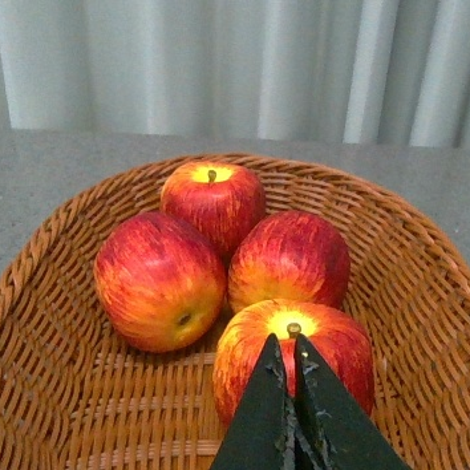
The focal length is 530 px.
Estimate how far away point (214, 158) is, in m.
0.388
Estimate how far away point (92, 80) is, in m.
0.624
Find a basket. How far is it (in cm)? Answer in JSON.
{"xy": [59, 434], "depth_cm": 24.1}
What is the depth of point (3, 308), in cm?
23.8
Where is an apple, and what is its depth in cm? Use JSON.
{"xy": [158, 272], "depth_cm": 26.3}
